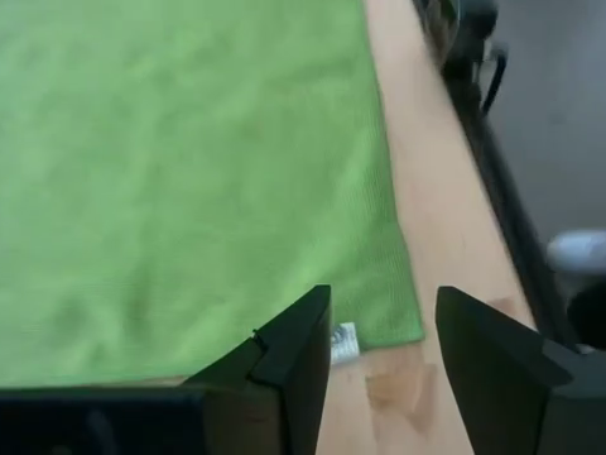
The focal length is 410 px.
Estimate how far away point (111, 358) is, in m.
0.212
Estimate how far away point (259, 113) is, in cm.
27.7
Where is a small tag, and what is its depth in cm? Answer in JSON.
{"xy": [344, 341], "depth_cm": 21.5}
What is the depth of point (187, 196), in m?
0.251
